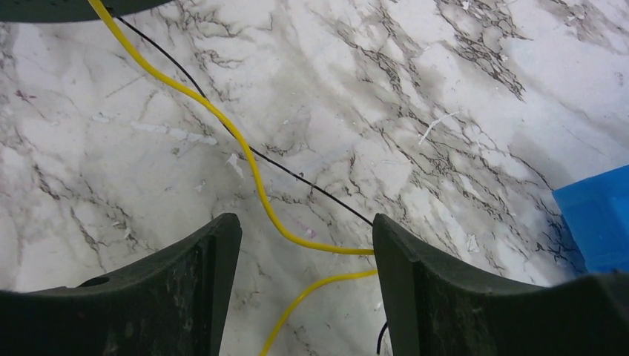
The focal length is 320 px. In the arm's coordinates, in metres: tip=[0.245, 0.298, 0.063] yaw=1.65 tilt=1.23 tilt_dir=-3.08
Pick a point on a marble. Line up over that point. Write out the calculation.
Marble: at (440, 105)
Where the gripper would land: (303, 239)
Error right in the picture ≈ 0.096 m
Error up in the picture ≈ 0.095 m
Picture right, in the arm's axes = (cos(yaw), sin(yaw)) = (cos(1.65), sin(1.65)) = (-0.079, 0.997)
Picture up, in the arm's axes = (-sin(yaw), cos(yaw)) = (-0.997, -0.079)
Move = error right × picture right + error up × picture up = 0.096 × (-0.079, 0.997) + 0.095 × (-0.997, -0.079) = (-0.102, 0.088) m
Goal = tip + move = (0.245, 0.298) + (-0.102, 0.088) = (0.143, 0.386) m
Distance to move = √((-0.102)² + 0.088²) = 0.135 m
Lined up before moving (within 0.02 m)? 0.135 ≥ 0.02, so no
